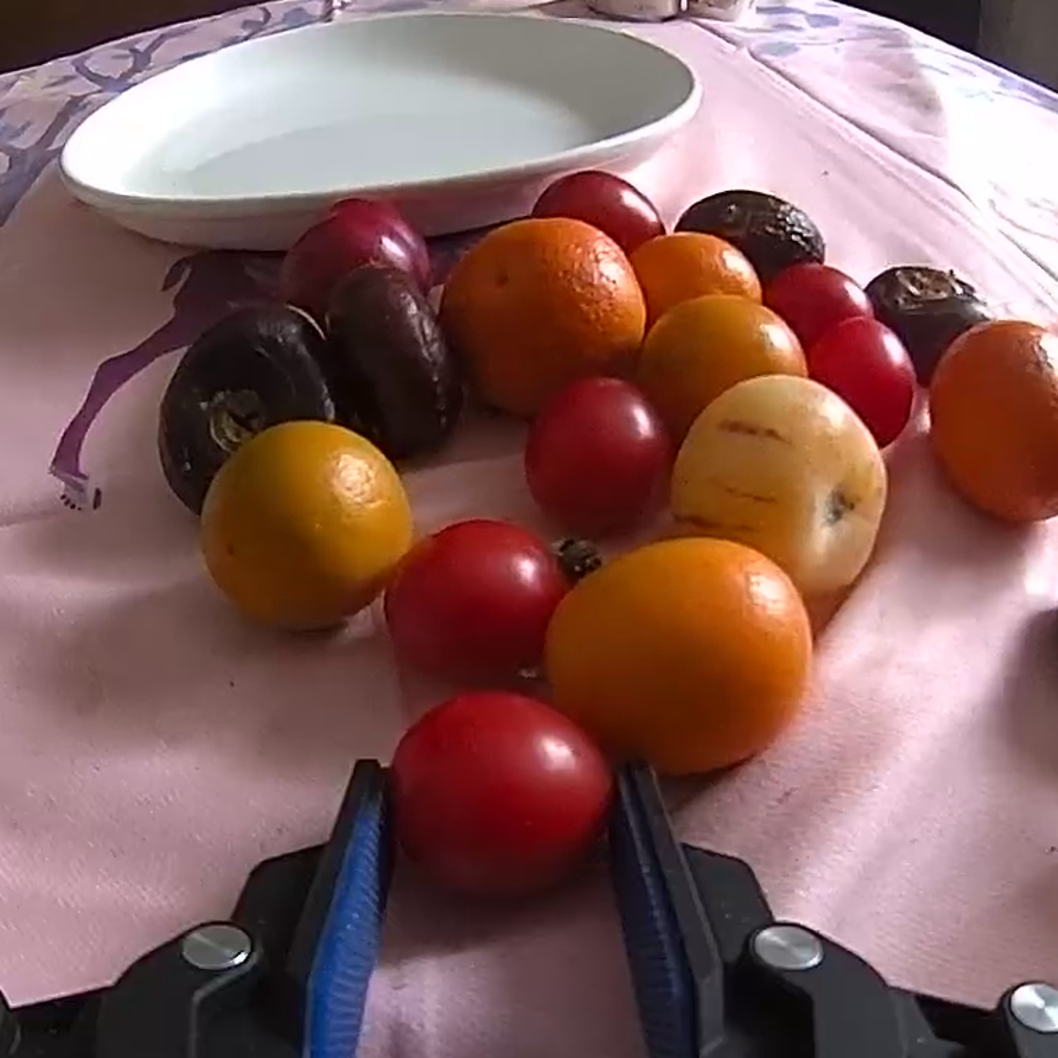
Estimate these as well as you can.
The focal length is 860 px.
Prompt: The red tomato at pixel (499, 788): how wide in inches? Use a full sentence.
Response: The red tomato at pixel (499, 788) is approximately 1.1 inches in width.

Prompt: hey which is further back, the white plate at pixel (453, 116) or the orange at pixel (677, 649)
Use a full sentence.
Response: Ranking the white plate at pixel (453, 116) and the orange at pixel (677, 649) by depth, the farther comes out as the white plate.

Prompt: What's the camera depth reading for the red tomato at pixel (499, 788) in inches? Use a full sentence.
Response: From where the picture was taken, the red tomato at pixel (499, 788) is about 4.2 inches away.

